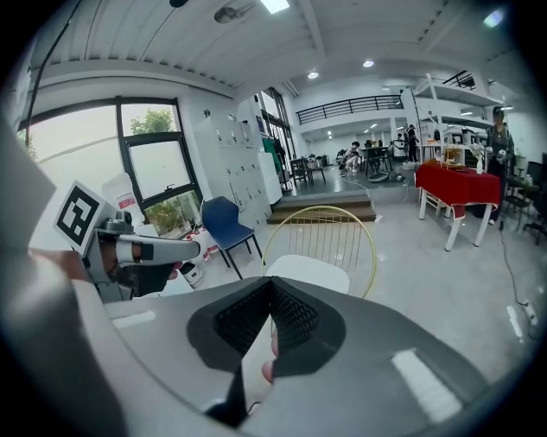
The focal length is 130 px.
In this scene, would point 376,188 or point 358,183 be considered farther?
point 358,183

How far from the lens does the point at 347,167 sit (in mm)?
3907

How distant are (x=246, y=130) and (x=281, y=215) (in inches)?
61.99

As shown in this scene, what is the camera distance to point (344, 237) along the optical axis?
1464 mm

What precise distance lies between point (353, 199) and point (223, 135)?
2184 mm

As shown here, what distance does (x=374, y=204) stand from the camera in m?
1.982

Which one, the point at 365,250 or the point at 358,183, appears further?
the point at 358,183

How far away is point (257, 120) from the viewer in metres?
2.884

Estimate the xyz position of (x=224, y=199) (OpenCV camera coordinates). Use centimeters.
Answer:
(-56.5, -21.2, 143.0)

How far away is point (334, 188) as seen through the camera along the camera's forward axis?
2484mm

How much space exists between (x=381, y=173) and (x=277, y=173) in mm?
2376

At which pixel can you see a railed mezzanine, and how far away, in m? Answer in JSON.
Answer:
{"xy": [359, 106], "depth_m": 3.771}

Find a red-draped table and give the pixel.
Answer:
(459, 184)

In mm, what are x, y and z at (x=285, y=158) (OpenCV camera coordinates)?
(328, -1613, 3295)

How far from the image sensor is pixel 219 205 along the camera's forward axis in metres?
1.376

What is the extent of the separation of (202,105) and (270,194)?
76.56 inches

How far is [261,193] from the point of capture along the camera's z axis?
222.0cm

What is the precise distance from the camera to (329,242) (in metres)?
1.476

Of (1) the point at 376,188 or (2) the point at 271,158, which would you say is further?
(2) the point at 271,158
